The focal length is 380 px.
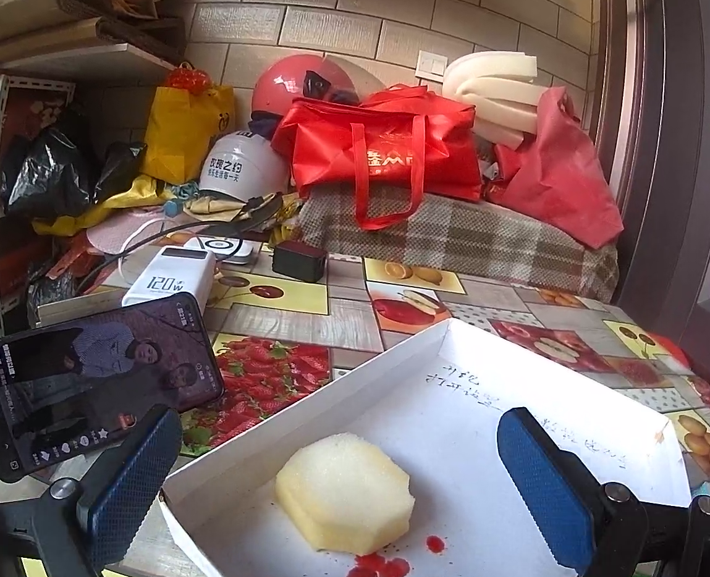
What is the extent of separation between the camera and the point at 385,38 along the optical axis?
35.70 inches

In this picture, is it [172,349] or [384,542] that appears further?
[172,349]

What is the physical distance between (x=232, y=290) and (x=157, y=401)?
0.24 m

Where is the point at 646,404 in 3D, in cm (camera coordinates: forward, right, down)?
(34.1, 35.0, 13.2)

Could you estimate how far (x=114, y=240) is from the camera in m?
0.70

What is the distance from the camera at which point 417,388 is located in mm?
304

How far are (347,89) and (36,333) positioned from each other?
2.689ft

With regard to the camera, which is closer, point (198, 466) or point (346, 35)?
point (198, 466)

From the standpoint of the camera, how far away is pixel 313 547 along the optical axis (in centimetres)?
14.9

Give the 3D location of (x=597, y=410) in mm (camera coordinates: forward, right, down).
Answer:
(277, 217, 105)

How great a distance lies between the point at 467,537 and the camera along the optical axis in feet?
0.55

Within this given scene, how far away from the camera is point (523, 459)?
0.296 feet

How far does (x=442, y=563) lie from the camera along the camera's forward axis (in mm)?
151

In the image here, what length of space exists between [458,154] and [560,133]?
243 mm

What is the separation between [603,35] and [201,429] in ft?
4.32

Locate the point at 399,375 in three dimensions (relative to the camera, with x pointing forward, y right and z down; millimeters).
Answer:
(296, 36, 69)

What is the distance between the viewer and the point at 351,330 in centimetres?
39.3

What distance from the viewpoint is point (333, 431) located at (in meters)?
0.23

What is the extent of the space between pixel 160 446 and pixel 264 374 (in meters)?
0.20

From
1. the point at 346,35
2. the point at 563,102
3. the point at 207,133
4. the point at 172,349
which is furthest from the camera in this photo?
the point at 346,35

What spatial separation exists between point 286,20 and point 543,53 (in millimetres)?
778

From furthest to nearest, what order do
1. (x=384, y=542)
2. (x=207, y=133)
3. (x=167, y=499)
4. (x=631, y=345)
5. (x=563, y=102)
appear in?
(x=207, y=133)
(x=563, y=102)
(x=631, y=345)
(x=384, y=542)
(x=167, y=499)

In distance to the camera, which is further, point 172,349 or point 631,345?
point 631,345
